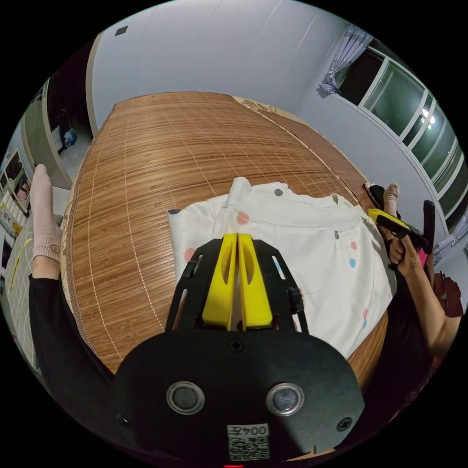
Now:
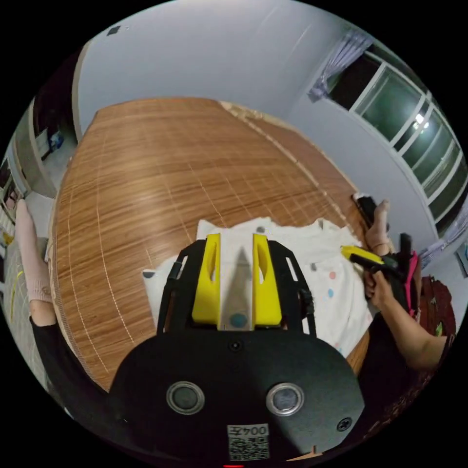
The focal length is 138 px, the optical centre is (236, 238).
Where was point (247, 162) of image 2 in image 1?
[263, 143]
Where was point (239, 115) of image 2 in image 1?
[252, 108]
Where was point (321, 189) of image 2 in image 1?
[333, 173]
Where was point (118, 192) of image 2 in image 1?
[144, 157]
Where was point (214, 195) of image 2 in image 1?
[234, 163]
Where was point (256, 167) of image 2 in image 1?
[271, 147]
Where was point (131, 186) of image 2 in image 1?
[156, 153]
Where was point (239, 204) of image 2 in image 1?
[258, 172]
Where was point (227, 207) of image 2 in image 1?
[247, 173]
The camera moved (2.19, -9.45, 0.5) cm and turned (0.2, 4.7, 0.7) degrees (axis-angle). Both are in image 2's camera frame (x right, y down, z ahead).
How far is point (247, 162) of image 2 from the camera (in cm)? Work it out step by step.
Same point in image 1: (263, 143)
Lens distortion: too large to triangulate
Depth ≈ 47.5 cm
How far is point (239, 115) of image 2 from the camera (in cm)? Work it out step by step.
Same point in image 1: (252, 108)
Lens distortion: too large to triangulate
Depth ≈ 81.3 cm
